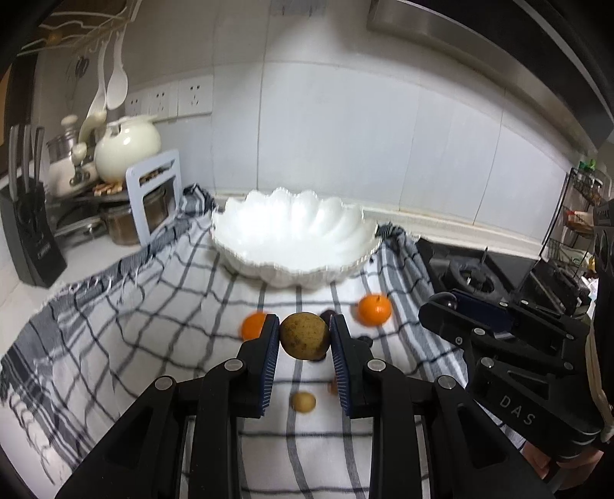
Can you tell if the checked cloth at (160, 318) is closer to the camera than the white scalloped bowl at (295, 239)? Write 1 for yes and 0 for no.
1
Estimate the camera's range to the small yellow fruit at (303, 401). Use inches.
7.6 inches
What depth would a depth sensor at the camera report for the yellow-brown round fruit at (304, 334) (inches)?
4.4 inches
